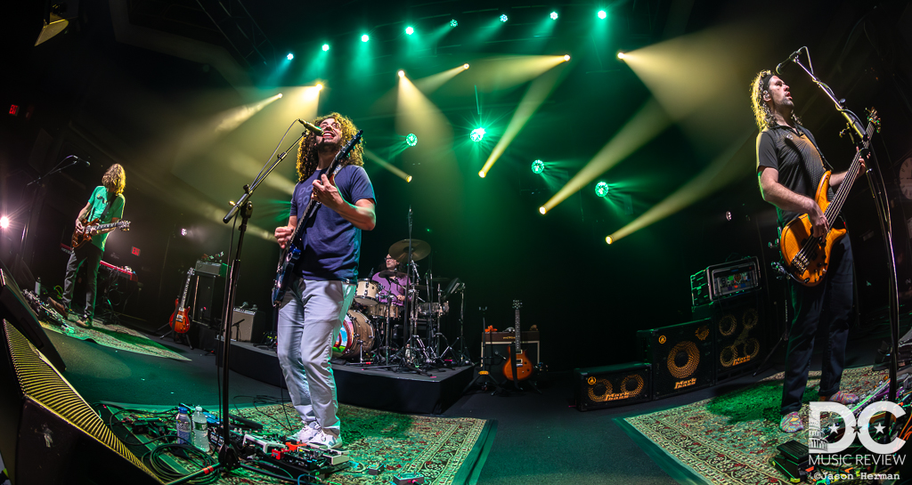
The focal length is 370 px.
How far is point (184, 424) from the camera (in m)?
2.123
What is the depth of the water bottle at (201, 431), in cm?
213.9
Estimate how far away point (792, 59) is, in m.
2.537
